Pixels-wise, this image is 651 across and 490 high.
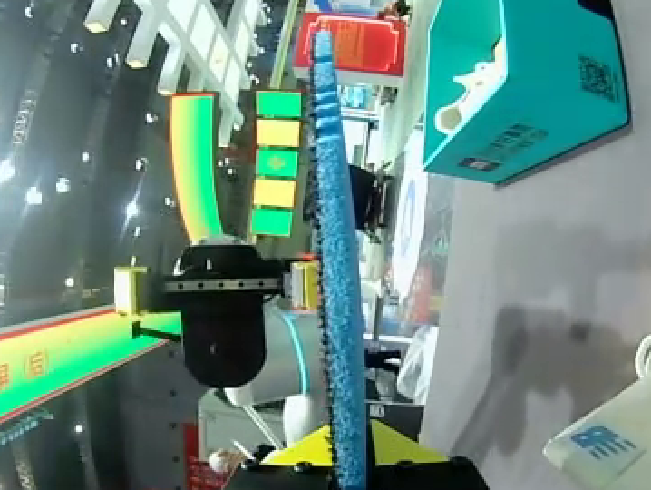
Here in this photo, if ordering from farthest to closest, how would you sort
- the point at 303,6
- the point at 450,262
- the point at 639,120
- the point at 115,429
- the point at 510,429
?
the point at 303,6 → the point at 115,429 → the point at 450,262 → the point at 510,429 → the point at 639,120

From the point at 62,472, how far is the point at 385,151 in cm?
846.1

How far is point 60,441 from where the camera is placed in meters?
4.743

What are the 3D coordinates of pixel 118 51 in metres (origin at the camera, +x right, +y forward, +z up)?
(-3.740, 5.583, 3.547)

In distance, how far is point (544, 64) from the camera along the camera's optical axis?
271 millimetres

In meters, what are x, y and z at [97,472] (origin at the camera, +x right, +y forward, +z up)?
(-4.518, 5.463, -4.166)

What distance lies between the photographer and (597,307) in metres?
0.306

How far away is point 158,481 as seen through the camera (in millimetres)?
6601

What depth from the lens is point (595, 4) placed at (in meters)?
0.273

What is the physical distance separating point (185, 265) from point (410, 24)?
7812 mm

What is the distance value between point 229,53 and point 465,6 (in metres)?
8.633

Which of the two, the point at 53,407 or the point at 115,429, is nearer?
the point at 53,407

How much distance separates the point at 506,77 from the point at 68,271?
263.07 inches

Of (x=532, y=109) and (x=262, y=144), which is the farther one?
(x=262, y=144)

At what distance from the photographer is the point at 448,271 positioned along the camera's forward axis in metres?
0.878

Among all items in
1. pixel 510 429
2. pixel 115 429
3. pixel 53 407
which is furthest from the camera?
pixel 115 429

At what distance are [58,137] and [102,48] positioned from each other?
175.4 cm

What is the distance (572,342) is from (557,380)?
0.050m

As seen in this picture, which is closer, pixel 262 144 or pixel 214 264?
pixel 214 264

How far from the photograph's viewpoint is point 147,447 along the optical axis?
21.868 ft

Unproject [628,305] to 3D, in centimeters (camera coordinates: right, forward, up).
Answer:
(26.6, 26.0, -4.7)

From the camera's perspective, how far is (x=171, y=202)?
7.833 meters

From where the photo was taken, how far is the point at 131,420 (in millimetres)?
6655
